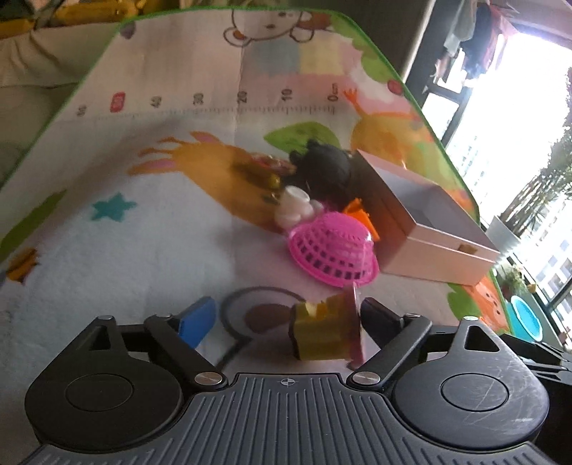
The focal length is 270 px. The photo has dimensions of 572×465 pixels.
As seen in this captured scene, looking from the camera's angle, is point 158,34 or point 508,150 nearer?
point 158,34

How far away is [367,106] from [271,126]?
0.218 meters

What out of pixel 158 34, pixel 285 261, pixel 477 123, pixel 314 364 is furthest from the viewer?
pixel 477 123

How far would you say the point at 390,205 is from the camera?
0.283 meters

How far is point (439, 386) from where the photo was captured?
2.05 inches

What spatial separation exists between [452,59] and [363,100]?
2.276 meters

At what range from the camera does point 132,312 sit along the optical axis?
0.479 ft

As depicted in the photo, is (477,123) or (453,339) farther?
(477,123)

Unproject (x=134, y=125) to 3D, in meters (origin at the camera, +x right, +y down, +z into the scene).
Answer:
(-0.327, -0.239, 0.473)

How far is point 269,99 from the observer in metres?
0.535

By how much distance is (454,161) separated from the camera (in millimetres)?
2458

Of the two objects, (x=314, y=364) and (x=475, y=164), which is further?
(x=475, y=164)

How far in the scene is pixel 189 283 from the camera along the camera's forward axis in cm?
18.4

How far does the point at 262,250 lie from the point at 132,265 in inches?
4.57

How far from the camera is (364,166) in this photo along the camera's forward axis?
356mm

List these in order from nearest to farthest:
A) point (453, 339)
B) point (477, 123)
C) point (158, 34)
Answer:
1. point (453, 339)
2. point (158, 34)
3. point (477, 123)

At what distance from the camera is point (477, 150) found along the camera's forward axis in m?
2.157

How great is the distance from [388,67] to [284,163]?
1.369ft

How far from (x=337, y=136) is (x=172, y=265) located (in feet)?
1.521

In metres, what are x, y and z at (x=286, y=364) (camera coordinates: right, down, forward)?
(0.000, 0.085, 0.164)

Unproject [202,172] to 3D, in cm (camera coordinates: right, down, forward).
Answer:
(-9.8, -7.4, 29.9)

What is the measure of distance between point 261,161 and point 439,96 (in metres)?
3.242

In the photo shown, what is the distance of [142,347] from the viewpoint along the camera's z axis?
83mm
